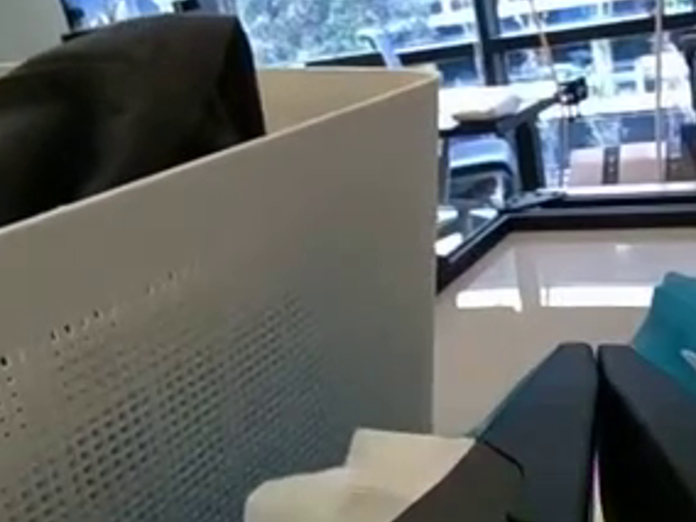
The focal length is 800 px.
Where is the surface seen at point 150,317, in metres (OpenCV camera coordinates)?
(-0.050, 0.015, 0.223)

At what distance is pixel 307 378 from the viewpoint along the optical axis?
0.283 meters

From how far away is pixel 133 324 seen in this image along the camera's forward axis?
218 mm

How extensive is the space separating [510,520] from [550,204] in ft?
2.911

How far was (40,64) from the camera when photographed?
27.6 centimetres

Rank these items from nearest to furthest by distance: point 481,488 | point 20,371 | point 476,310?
point 481,488 < point 20,371 < point 476,310

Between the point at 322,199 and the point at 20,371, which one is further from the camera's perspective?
the point at 322,199

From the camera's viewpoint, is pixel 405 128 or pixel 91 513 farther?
pixel 405 128

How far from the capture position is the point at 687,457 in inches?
2.60

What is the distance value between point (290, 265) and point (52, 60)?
3.97 inches

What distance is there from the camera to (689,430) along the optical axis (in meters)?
0.072

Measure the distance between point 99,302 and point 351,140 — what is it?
0.351 feet

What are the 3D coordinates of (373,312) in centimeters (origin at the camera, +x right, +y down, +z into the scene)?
(1.1, 2.0, 31.2)

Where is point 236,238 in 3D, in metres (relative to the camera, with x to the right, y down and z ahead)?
(-0.031, -0.007, 0.242)

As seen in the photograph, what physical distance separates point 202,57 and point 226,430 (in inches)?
4.88

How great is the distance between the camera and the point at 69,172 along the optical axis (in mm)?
260

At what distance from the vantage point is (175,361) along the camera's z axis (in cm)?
23.2

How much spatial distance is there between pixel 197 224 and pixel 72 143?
6.1cm

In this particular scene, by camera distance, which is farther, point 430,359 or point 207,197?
point 430,359

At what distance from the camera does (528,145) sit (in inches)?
100.22

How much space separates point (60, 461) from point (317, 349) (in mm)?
100

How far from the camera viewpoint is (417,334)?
1.138ft

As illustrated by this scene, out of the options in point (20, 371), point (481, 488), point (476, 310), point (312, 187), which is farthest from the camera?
point (476, 310)
